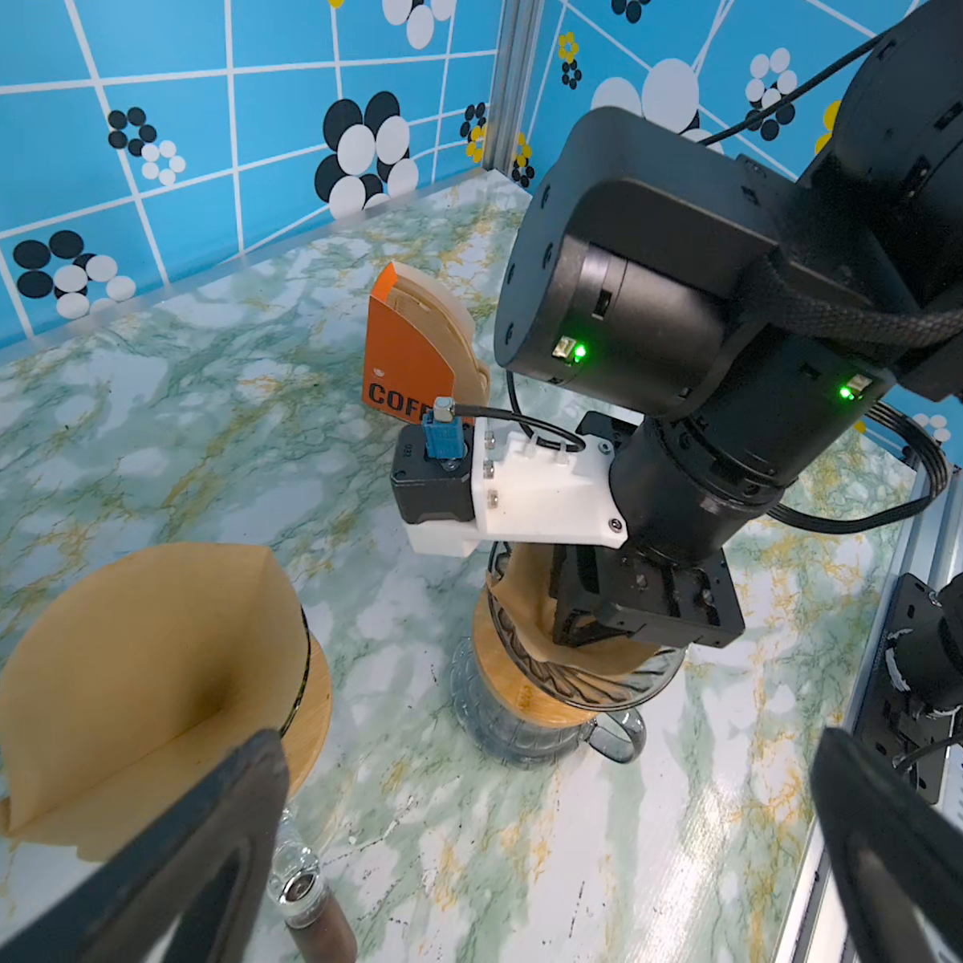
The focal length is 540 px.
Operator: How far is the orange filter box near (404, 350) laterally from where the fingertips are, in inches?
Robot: The left/right gap between the gripper fingers and the orange filter box near (404, 350) measures 4.5 inches left.
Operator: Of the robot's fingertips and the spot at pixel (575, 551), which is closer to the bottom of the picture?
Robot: The robot's fingertips are nearer the bottom of the picture than the spot at pixel (575, 551).
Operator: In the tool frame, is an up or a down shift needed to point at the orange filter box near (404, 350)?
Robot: To aim directly at the orange filter box near (404, 350), the end effector must shift, in its own frame, down.
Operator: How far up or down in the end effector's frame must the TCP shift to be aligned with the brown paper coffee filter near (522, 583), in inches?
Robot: In the gripper's frame, the vertical correction needed to align with the brown paper coffee filter near (522, 583) is 3.4 inches down.
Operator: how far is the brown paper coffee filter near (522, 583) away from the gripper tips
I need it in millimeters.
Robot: The Euclidean distance from the gripper fingertips to the brown paper coffee filter near (522, 583) is 170 millimeters.
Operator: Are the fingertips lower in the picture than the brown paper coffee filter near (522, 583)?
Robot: Yes.
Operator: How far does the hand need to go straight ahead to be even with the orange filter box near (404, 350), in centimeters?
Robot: In the pointing direction, the distance still to close between the jaws and the orange filter box near (404, 350) is 37.8 centimeters.
